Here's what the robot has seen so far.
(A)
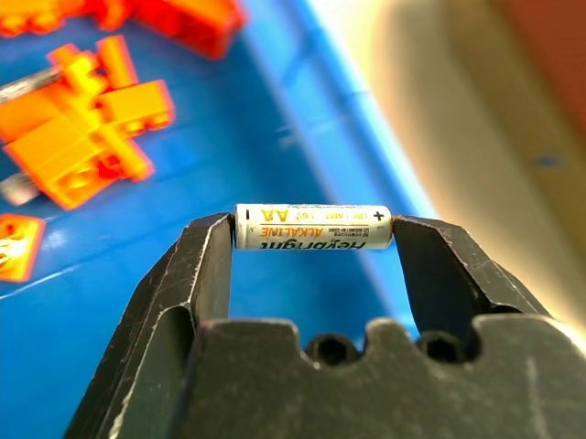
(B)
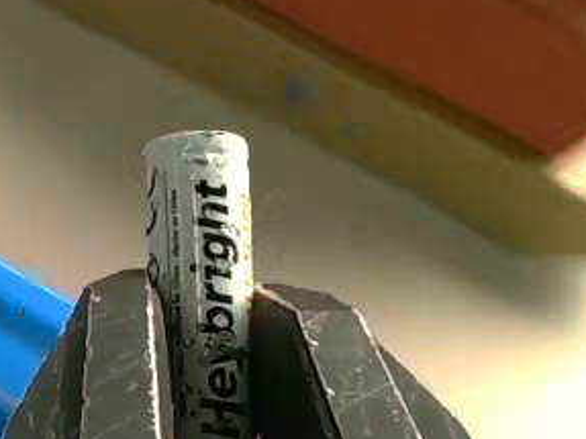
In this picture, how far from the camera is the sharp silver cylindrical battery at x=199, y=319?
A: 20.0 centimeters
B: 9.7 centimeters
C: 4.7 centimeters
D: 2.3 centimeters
B

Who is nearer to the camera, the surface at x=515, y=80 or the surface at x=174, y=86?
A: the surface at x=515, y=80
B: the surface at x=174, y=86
A

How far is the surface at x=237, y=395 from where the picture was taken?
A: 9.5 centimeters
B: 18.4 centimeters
A

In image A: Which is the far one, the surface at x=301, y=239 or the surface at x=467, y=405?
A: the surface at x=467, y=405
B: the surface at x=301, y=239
B

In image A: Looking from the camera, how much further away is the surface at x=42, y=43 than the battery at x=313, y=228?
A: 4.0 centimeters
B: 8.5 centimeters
B

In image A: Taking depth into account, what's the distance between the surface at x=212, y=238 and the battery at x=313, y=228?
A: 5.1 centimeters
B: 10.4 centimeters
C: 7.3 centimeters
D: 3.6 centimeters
D

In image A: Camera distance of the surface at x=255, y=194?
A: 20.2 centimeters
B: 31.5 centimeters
A

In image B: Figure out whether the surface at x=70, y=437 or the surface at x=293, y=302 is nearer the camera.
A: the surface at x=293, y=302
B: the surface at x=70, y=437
B

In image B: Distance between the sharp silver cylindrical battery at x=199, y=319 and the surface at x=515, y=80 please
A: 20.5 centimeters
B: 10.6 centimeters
A

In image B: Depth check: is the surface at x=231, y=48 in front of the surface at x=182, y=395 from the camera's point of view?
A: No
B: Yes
A

